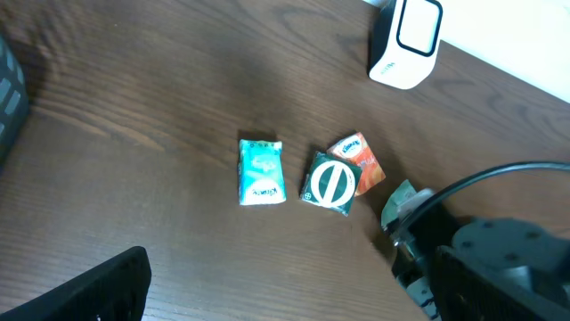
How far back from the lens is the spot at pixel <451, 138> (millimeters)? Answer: Approximately 500 mm.
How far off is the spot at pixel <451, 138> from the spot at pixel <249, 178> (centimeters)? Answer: Roughly 37.4 cm in a straight line.
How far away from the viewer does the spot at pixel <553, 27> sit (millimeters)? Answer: About 492 mm from the camera.
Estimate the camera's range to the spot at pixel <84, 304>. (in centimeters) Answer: Its depth is about 6.7 cm.
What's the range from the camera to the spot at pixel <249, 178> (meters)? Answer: Its depth is about 0.328 m.
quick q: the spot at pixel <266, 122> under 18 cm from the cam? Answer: no
